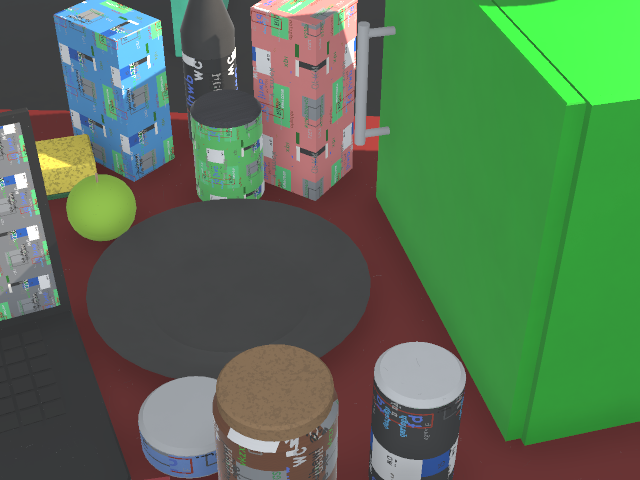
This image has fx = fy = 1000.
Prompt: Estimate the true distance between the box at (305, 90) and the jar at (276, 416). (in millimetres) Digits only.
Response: 437

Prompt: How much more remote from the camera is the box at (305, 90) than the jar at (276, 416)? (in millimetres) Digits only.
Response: 345

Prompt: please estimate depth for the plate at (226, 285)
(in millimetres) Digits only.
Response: 968

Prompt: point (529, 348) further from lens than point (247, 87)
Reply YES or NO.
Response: NO

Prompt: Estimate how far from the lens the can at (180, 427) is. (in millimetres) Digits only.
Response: 785

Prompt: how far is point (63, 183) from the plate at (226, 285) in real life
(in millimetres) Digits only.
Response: 240

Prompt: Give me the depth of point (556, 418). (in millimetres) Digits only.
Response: 806

